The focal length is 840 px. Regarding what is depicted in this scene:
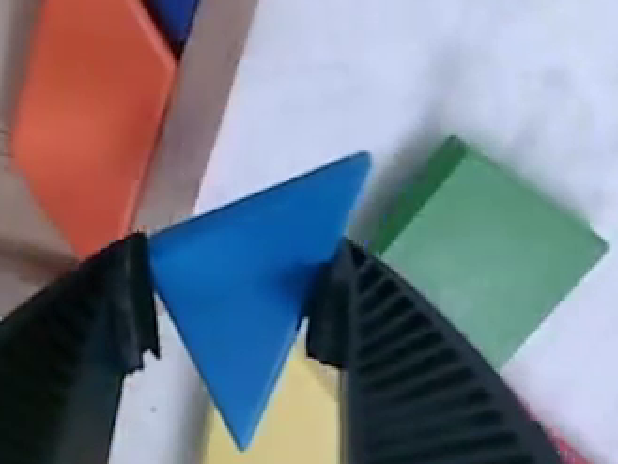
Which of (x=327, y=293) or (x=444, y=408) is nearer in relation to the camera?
(x=444, y=408)

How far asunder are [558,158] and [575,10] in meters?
0.028

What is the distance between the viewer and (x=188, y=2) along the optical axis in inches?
5.37

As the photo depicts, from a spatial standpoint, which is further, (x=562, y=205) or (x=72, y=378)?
(x=562, y=205)

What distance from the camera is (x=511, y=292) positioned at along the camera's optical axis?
165 mm

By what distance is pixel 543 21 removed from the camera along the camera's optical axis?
0.499 ft

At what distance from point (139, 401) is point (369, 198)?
0.218ft

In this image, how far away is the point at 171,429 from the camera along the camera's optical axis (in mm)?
186

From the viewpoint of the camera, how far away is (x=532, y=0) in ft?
0.493

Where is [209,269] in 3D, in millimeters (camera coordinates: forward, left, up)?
(119, 14, -5)

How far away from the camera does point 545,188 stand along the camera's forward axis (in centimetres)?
16.6

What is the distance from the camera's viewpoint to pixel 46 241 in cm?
16.2

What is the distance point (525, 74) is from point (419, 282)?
4.3cm

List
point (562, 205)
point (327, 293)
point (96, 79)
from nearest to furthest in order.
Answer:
point (327, 293) → point (96, 79) → point (562, 205)

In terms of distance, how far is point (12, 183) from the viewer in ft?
0.514

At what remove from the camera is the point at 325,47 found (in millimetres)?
151

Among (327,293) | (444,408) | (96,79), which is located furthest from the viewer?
(96,79)

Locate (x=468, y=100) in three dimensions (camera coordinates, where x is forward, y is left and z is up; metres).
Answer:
(0.158, -0.029, 0.024)

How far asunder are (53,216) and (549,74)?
94mm

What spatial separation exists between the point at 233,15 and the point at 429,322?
0.202 ft

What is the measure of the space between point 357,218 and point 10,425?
0.089 meters

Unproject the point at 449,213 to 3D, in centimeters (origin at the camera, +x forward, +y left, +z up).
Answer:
(15.7, -2.5, 0.4)

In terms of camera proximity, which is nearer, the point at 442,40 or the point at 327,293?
the point at 327,293
